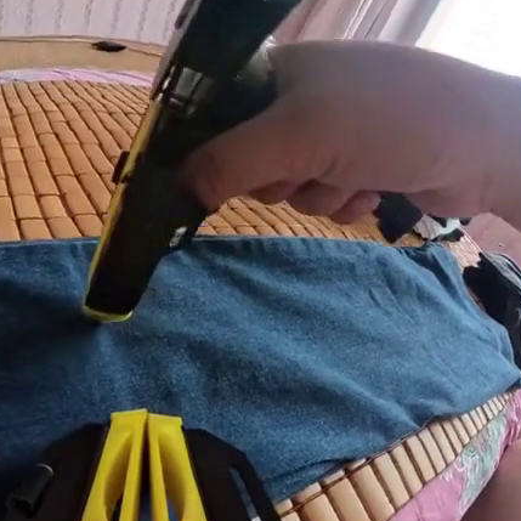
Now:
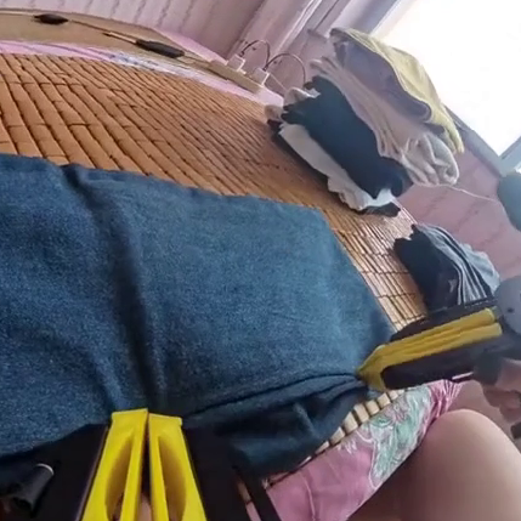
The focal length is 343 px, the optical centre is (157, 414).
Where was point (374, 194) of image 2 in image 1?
[443, 223]
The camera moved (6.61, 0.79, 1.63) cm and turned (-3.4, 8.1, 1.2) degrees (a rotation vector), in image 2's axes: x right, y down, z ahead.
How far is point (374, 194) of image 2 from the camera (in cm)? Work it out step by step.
Same point in image 1: (443, 223)
Lens distortion: too large to triangulate
Depth ≈ 50.8 cm
